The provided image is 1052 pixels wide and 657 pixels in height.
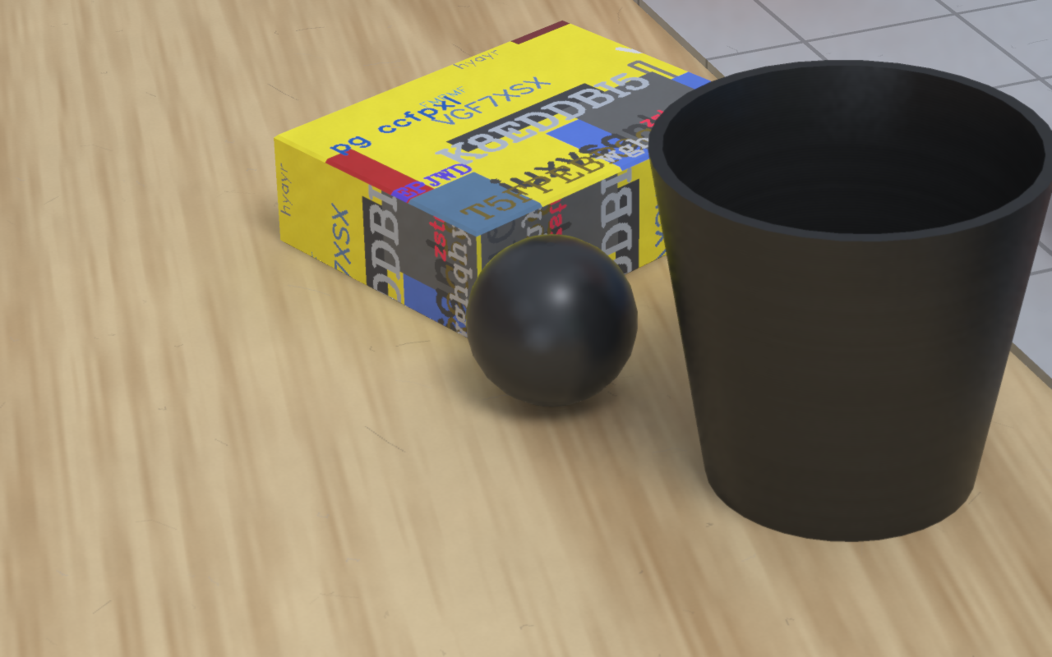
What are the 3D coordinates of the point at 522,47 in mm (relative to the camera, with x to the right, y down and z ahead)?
(-1, -73, 770)

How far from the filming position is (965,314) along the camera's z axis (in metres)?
0.591

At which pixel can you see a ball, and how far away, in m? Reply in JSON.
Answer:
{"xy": [551, 320], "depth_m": 0.648}

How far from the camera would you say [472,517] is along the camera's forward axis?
2.077 ft

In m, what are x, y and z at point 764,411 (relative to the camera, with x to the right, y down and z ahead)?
(0.049, 0.017, 0.607)

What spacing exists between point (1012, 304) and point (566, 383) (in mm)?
104

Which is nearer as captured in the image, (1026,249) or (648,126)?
(1026,249)

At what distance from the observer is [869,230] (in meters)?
0.655

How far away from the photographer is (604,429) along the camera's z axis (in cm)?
66.3

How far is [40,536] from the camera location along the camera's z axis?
630 mm

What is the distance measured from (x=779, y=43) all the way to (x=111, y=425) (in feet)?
0.837

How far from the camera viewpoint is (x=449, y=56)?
838 mm

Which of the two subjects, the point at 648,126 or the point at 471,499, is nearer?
the point at 471,499

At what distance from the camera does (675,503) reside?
637mm

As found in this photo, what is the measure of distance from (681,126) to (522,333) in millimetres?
60

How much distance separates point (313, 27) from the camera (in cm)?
85.7

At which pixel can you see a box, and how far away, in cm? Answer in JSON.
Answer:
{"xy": [482, 167], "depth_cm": 71.1}

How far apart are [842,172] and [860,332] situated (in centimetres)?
7.3

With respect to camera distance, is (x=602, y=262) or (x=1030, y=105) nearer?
(x=602, y=262)
